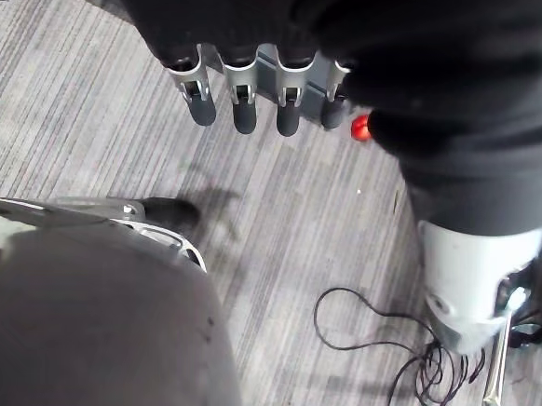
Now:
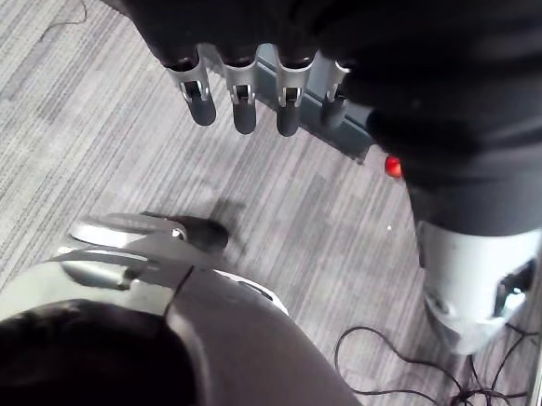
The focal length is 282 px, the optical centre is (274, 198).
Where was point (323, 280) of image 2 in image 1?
[298, 248]
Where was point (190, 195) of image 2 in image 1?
[153, 175]
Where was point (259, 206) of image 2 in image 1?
[227, 181]
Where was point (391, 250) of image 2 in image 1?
[362, 213]
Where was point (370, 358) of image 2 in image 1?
[347, 315]
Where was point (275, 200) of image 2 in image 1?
[243, 174]
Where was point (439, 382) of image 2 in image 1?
[414, 331]
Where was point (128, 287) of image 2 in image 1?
moved
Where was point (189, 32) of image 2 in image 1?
on the gripper
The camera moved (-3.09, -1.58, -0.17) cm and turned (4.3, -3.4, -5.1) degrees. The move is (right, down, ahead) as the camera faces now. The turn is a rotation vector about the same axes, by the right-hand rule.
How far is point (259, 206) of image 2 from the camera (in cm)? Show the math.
Match in image 1: (227, 181)
Lens distortion: small
With the camera's turn undone = (227, 181) rotated by (-4.3, 3.4, 5.1) degrees = (245, 199)
Disparity in x = 245 - 259 = -14 px
Pixels from centre = 245 - 274 = -29 px
Depth = (focal length × move right - pixels from centre × move ahead) / disparity = (282 × (-3.09) - (-29) × (-0.17)) / (-14) = (-871.38 - 4.93) / (-14) = -876.31 / (-14) = 62.6 cm
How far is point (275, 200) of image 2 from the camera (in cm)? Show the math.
Match in image 1: (243, 174)
Lens distortion: small
With the camera's turn undone = (243, 174) rotated by (-4.3, 3.4, 5.1) degrees = (261, 193)
Disparity in x = 261 - 275 = -14 px
Pixels from centre = 261 - 274 = -13 px
Depth = (focal length × move right - pixels from centre × move ahead) / disparity = (282 × (-3.09) - (-13) × (-0.17)) / (-14) = (-871.38 - 2.21) / (-14) = -873.59 / (-14) = 62.4 cm
